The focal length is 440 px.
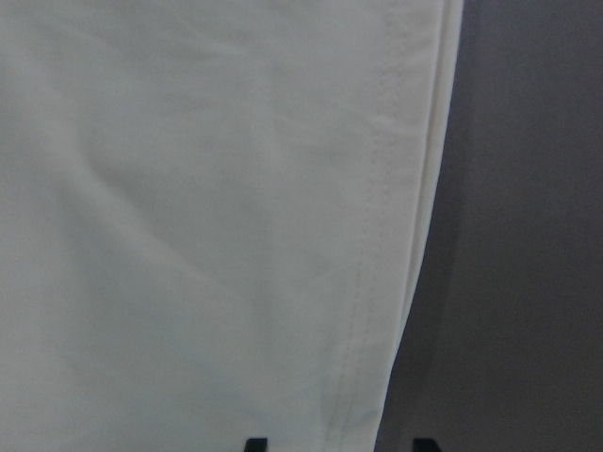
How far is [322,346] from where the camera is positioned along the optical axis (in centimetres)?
16.6

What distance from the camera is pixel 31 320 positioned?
0.528 feet

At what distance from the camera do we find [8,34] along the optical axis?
0.156 metres

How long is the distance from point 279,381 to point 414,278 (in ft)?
0.214

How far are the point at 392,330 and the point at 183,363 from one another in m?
0.080

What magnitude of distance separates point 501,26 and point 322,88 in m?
0.075

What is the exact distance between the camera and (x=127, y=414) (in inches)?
6.42

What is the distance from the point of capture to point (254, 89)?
15.9 cm

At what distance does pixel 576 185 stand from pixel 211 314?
15.3 cm

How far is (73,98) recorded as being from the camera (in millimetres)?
157

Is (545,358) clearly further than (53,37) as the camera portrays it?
Yes

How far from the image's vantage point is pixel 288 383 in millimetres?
166

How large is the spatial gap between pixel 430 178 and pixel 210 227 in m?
0.086

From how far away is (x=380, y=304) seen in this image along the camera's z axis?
0.167 m

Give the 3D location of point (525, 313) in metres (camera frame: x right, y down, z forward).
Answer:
(0.090, 0.036, 0.176)

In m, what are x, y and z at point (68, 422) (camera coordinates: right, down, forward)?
(-0.088, 0.075, 0.163)

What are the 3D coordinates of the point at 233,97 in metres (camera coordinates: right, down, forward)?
(-0.025, -0.046, 0.159)

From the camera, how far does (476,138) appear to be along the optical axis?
0.564ft

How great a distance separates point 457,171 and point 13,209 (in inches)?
6.67
